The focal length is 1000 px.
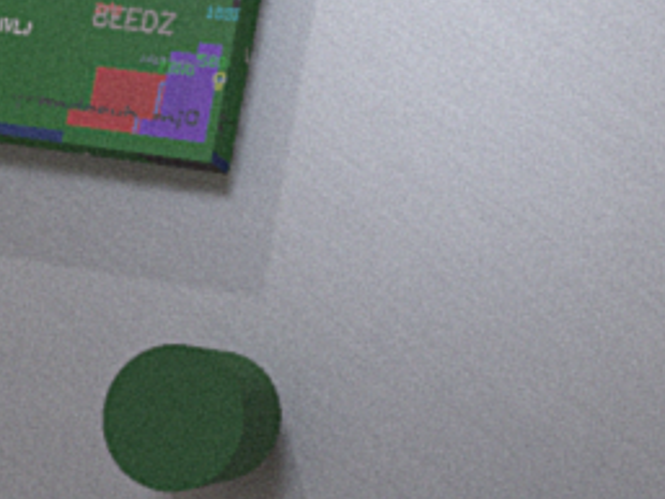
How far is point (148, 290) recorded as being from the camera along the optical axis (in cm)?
20.2

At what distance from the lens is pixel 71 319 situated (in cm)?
20.5

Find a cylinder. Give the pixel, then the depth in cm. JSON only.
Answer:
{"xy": [190, 417], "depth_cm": 17.3}

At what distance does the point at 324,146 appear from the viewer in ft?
0.65

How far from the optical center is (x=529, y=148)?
0.19m

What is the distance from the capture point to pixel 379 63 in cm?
19.9

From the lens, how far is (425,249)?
19.1 centimetres

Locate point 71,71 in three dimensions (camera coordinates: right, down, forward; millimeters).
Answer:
(-52, -36, 210)

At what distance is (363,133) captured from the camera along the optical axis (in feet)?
0.65

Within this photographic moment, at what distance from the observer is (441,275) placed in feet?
0.62
